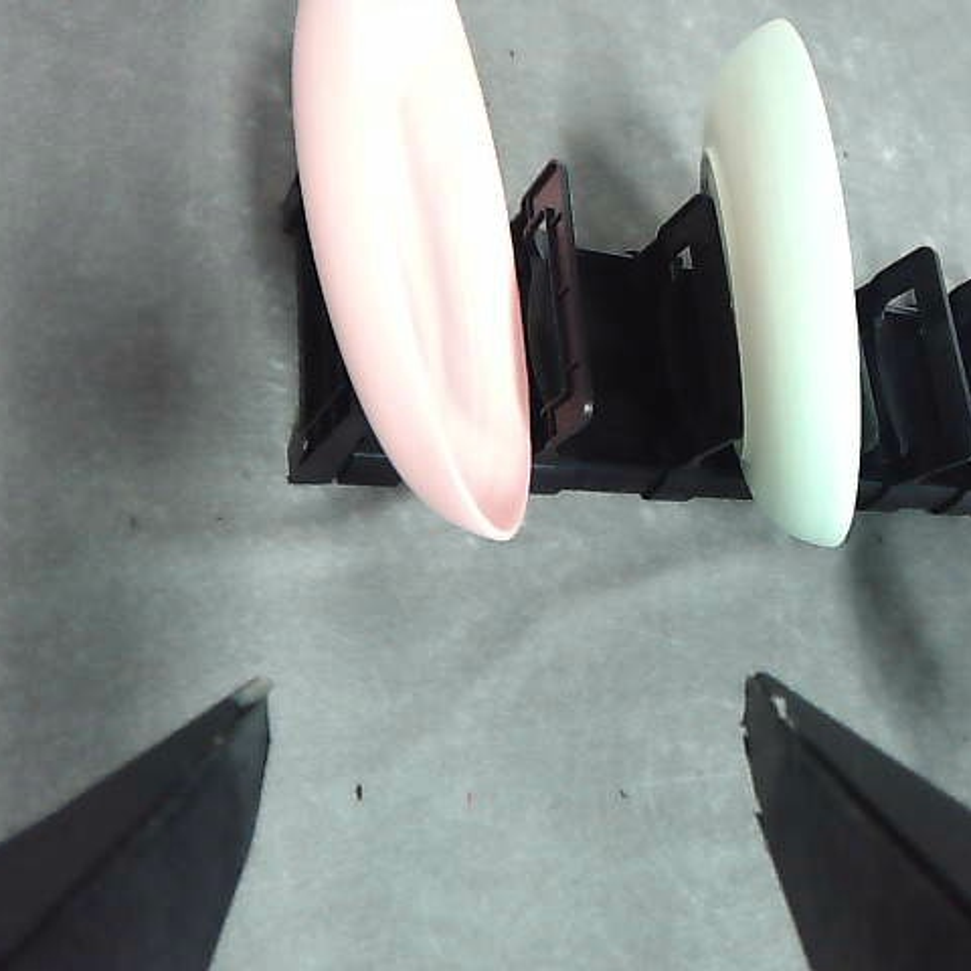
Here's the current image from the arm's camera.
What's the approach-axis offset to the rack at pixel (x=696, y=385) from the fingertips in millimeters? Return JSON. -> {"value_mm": 285}
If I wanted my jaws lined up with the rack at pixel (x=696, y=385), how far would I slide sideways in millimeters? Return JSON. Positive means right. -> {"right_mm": 81}
